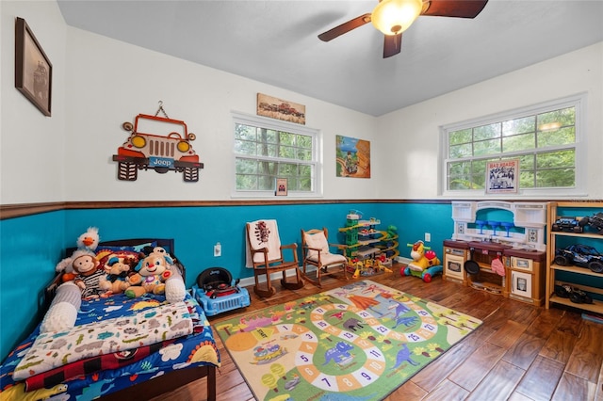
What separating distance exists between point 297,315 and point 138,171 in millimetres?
2165

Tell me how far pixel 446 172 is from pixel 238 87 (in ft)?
10.8

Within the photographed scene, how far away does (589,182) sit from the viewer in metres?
2.50

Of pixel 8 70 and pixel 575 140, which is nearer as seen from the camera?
pixel 8 70

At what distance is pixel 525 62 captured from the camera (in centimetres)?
276

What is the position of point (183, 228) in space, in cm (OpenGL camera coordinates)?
(-134, -31, -271)

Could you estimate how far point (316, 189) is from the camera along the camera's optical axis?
3.91m

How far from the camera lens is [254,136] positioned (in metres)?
3.33

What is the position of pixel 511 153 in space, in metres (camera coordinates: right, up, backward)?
(2.68, 0.60, -3.06)

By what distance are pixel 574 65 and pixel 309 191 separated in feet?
10.9

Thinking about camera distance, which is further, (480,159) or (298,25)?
(480,159)

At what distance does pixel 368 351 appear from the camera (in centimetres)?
178

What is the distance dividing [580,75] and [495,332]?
2800mm

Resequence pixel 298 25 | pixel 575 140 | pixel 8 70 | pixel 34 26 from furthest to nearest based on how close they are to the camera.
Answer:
pixel 575 140 > pixel 298 25 > pixel 34 26 > pixel 8 70

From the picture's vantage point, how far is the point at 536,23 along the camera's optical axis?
2125 mm

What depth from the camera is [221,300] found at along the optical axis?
91.2 inches

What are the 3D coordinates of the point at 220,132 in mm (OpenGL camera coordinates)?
(-1002, 840, -2945)

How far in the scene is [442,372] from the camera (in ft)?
5.16

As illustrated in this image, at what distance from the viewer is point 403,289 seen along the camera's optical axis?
9.80 ft

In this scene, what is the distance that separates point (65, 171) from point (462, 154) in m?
4.79

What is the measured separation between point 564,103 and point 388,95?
1961mm

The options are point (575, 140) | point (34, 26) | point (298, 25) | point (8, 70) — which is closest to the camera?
point (8, 70)

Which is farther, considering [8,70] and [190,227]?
[190,227]
